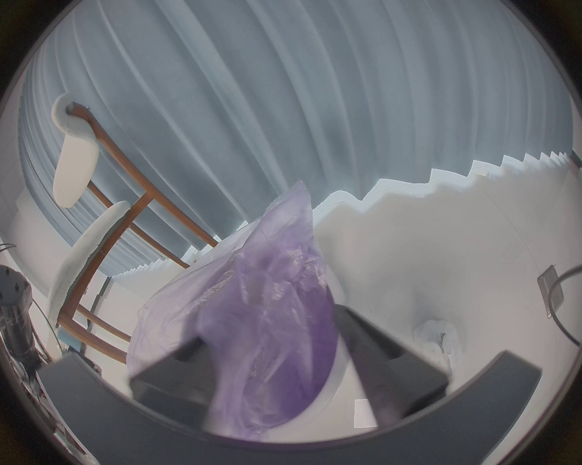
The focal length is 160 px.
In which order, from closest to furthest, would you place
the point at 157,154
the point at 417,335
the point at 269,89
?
1. the point at 417,335
2. the point at 269,89
3. the point at 157,154

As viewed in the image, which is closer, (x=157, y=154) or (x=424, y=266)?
(x=424, y=266)

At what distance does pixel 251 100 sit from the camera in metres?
0.285

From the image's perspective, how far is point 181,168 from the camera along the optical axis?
0.461 m

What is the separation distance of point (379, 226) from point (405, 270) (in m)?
0.153

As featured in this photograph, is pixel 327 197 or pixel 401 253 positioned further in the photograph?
pixel 327 197

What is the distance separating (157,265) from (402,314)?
1360mm

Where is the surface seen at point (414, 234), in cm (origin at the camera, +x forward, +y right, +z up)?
(35.6, 33.6, -0.2)

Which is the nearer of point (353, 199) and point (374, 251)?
point (374, 251)

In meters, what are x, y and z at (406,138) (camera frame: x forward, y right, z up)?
(0.332, 0.327, 0.267)

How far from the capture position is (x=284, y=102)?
327 mm

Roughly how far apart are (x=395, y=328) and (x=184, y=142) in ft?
2.283

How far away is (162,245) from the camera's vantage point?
2.131ft

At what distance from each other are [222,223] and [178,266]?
39.5 centimetres

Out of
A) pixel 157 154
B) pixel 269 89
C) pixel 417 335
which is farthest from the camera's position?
pixel 157 154

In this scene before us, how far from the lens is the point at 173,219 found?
617mm

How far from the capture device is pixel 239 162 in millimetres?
464

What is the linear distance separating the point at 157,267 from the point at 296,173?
1.136 metres

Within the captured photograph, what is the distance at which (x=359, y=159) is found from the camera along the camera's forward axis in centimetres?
38.4

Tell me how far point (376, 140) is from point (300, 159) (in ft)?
0.792

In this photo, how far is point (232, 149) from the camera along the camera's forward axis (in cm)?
43.2

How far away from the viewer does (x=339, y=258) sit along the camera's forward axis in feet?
1.386

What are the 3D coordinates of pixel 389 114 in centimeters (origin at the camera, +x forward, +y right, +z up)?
(31.3, 26.9, 32.2)
